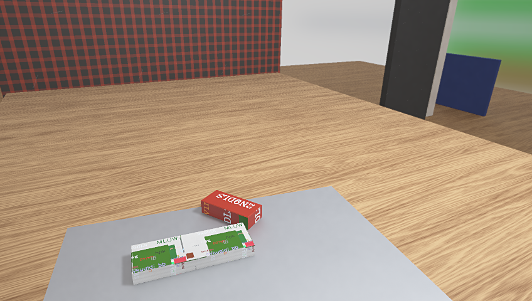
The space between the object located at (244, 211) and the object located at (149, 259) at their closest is 0.7 cm.
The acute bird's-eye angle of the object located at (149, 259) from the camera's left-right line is 21°.
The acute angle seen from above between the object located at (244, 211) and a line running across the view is 30°.
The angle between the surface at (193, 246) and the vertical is 90°.
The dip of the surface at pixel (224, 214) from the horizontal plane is 90°.
